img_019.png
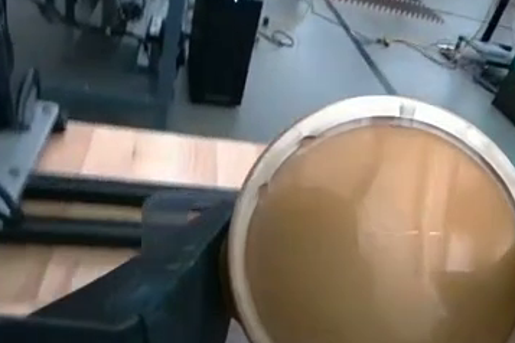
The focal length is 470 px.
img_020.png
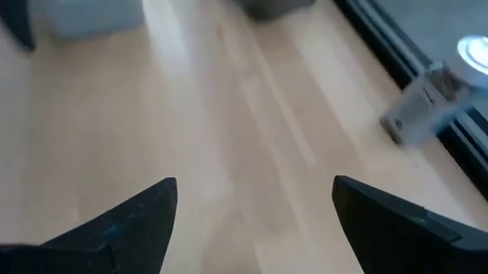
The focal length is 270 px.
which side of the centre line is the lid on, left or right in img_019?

Right

